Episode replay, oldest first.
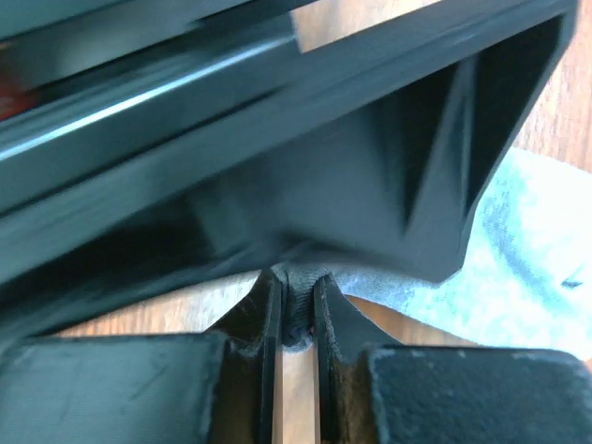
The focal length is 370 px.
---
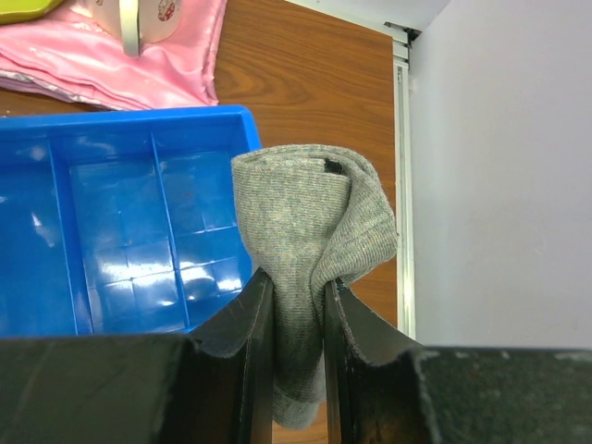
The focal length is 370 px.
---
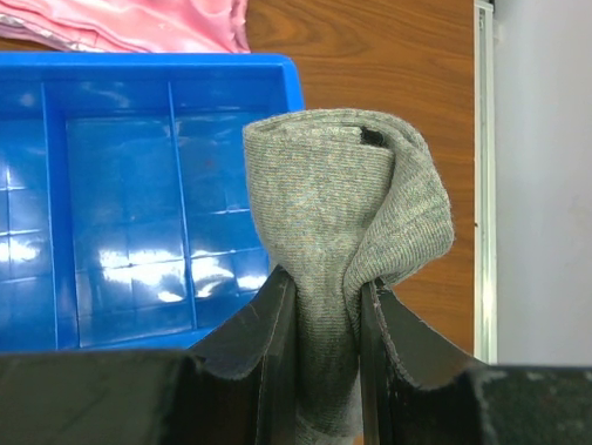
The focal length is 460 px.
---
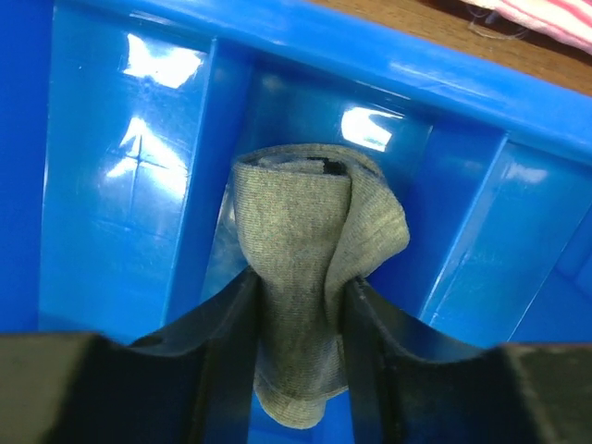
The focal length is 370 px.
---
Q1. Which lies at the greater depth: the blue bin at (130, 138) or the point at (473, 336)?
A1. The point at (473, 336).

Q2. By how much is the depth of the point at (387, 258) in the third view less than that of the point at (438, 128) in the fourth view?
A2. 2.8 cm.

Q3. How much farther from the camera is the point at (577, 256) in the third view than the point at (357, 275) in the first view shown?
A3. 21.8 cm.

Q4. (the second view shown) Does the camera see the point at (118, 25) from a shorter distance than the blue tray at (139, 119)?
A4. No.

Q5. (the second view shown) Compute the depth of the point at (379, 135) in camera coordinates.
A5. Approximately 49.9 cm.

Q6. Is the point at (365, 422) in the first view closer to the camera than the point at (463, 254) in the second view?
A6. Yes.

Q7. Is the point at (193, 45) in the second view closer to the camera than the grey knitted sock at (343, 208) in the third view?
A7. No.

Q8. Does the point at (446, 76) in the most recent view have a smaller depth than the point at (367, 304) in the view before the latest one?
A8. Yes.

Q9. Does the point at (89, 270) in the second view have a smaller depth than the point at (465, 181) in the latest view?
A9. No.

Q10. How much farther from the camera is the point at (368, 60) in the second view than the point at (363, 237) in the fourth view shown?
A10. 40.3 cm.

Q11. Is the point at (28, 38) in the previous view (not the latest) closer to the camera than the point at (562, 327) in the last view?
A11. No.

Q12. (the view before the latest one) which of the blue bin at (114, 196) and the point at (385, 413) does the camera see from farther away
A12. The blue bin at (114, 196).

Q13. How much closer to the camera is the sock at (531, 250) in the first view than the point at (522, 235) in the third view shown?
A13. 30.2 cm.

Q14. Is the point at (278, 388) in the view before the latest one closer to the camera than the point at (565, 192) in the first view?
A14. Yes.

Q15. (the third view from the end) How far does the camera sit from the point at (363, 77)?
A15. Approximately 51.3 cm.

